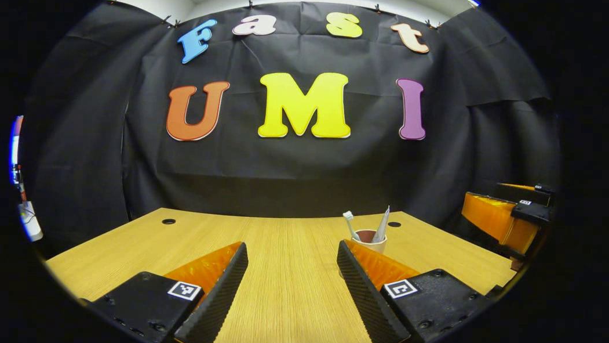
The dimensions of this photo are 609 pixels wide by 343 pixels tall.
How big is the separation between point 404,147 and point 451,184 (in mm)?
393

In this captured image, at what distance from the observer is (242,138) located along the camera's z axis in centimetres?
61.6

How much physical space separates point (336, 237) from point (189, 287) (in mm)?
518

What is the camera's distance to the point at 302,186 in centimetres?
66.2

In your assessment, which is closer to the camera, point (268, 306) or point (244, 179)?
point (268, 306)

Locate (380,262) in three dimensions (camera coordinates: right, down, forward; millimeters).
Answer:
(53, 70, 105)

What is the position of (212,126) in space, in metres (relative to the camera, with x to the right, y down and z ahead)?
(-0.330, -0.187, 0.595)

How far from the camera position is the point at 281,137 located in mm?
631

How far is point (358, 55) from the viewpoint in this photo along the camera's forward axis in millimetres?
617

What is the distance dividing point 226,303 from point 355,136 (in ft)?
2.21

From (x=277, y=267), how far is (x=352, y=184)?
44.5 cm

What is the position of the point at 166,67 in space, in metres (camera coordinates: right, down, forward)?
(-0.575, -0.504, 0.493)

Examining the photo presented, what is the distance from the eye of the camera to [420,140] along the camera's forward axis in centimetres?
69.5

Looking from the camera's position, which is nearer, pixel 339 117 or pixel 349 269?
pixel 349 269

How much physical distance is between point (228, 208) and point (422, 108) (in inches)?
37.54

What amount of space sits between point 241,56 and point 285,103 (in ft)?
1.00

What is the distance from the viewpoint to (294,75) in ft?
1.99

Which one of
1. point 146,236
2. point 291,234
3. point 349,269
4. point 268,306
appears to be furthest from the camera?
point 291,234

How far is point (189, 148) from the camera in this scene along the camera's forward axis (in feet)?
1.93

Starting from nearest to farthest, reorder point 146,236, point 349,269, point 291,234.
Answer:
1. point 349,269
2. point 146,236
3. point 291,234

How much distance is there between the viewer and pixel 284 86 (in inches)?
23.87

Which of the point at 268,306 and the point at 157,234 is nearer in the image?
the point at 268,306

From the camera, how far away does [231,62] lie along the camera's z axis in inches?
22.61
